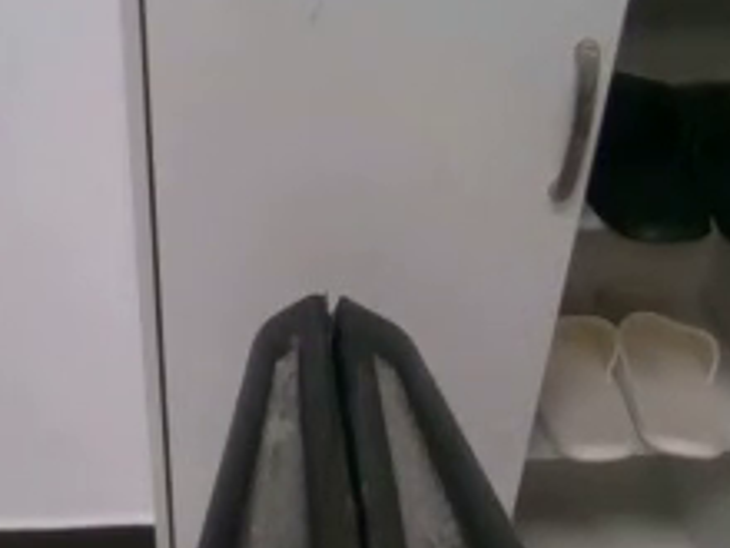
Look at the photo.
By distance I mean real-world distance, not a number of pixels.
(1) Measure how far the point at 64,34 and the point at 608,254 are from each other.
Solution: 0.475 meters
(2) From the camera, how far is the point at 64,34?
Solution: 0.769 meters
(3) closest to cam between the point at 177,124 and the point at 608,254?
Solution: the point at 177,124
(4) Can you tell how far the point at 632,360 is from the camera?
Solution: 0.874 meters
(5) What depth does the camera see the point at 393,124 at?
Solution: 0.555 meters
(6) distance from camera to the point at 61,466?
Solution: 0.991 meters
(7) How far is the point at 51,307 from where the picture was taken?
Solution: 0.891 meters
(8) Distance between the point at 393,124 and the point at 177,124 please
Solution: 0.106 meters
